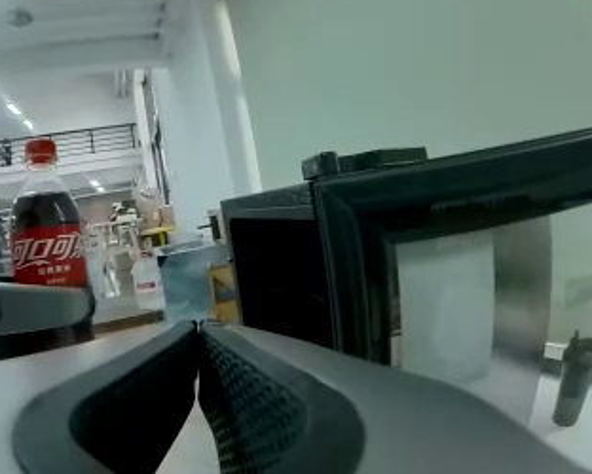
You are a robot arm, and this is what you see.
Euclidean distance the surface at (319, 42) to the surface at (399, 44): 42.8 cm
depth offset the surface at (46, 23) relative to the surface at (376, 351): 123.7 cm
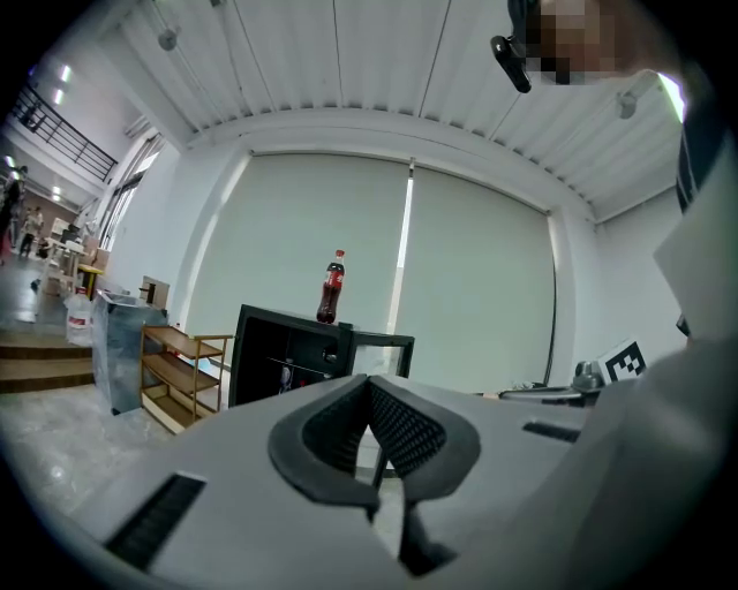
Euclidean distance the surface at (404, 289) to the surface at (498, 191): 164.8 cm
